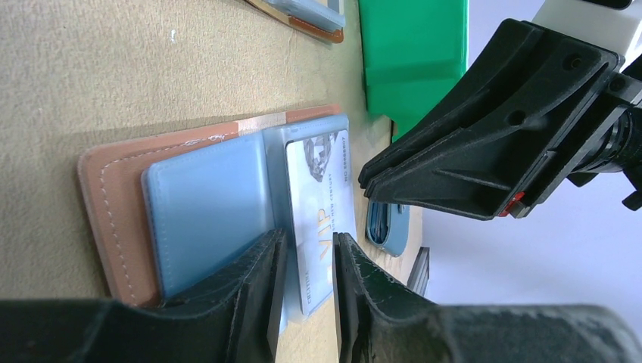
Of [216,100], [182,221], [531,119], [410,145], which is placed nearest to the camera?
[182,221]

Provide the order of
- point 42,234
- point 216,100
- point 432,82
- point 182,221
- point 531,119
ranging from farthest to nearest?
point 432,82 > point 531,119 > point 216,100 > point 182,221 > point 42,234

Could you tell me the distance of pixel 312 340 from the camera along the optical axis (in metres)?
0.204

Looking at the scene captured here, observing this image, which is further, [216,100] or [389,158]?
[389,158]

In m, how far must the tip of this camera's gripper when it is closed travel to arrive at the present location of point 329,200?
0.030

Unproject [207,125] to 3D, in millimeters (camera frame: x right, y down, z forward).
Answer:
(-43, -21, 117)

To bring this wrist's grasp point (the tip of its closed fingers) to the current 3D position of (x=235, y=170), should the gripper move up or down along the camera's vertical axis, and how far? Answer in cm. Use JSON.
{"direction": "up", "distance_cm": 2.9}

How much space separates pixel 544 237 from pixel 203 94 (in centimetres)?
69.1

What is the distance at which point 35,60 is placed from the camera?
70 mm

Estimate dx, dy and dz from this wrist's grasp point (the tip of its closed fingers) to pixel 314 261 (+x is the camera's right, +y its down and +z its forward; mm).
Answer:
(2, 15, 16)

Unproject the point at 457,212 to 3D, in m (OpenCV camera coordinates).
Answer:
(0.077, 0.016, 0.190)

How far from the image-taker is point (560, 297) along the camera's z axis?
623 millimetres

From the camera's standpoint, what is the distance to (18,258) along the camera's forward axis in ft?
0.224

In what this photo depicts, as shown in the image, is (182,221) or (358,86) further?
(358,86)

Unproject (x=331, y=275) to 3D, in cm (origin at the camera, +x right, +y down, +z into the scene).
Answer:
(0.3, 5.1, 18.2)

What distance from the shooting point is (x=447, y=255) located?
0.708m

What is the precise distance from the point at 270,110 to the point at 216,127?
0.041 meters

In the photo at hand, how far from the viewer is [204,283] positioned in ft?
0.281

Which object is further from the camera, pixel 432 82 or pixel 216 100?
pixel 432 82

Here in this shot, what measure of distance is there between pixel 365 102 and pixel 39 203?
0.824 ft

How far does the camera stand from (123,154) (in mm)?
85

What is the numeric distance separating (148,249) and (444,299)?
0.759 m

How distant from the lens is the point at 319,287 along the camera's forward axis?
6.75 inches

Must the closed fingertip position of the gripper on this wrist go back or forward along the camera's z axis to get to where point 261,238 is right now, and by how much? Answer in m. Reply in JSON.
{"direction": "back", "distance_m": 0.023}

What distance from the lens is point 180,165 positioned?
97 mm

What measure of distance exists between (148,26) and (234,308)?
0.083m

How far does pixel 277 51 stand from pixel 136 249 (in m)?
0.111
